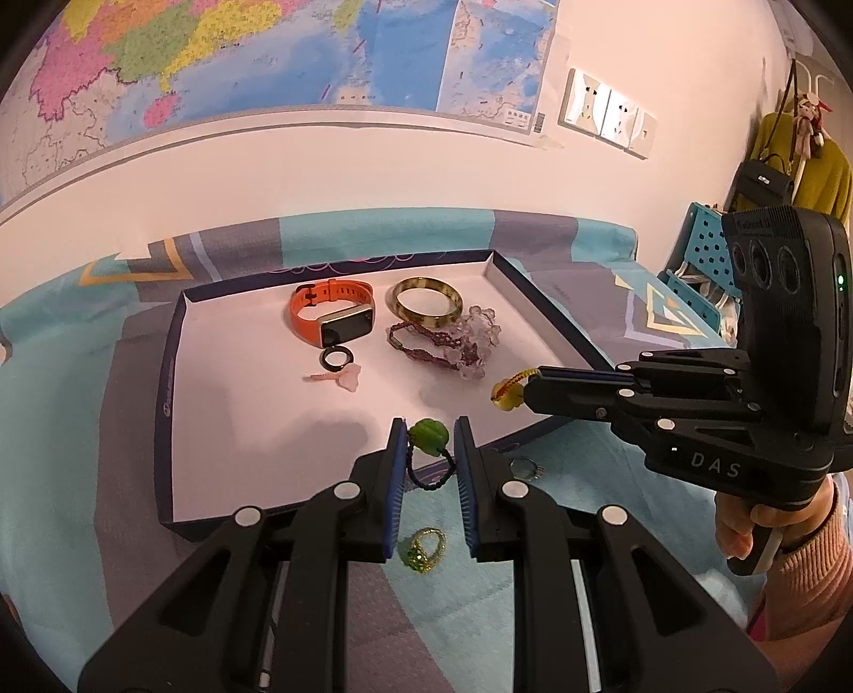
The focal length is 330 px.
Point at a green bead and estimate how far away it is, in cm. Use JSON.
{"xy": [428, 435], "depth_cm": 12.2}
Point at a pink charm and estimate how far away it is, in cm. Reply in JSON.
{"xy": [347, 377], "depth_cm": 20.9}
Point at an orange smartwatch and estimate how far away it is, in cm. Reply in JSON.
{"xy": [331, 315], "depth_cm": 21.7}
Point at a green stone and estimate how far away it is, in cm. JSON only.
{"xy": [424, 549], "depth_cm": 14.3}
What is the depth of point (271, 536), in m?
0.06
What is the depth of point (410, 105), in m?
0.27
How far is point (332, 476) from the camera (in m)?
0.16
